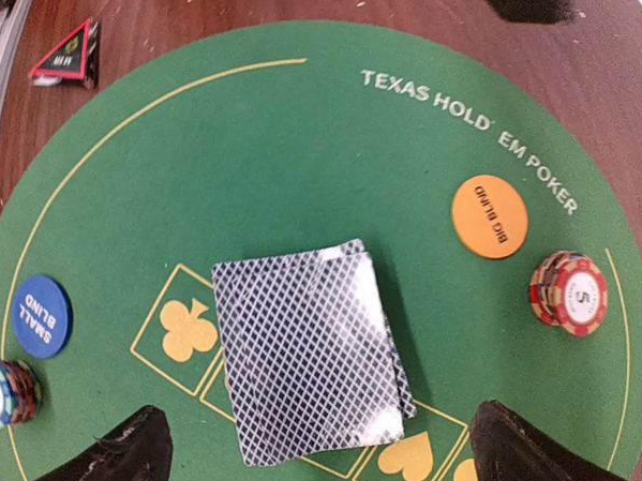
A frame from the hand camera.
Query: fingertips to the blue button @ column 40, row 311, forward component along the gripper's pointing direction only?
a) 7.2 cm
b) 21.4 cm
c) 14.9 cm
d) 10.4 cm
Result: a)
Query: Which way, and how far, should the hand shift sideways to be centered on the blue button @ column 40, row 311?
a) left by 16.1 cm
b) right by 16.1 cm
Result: a)
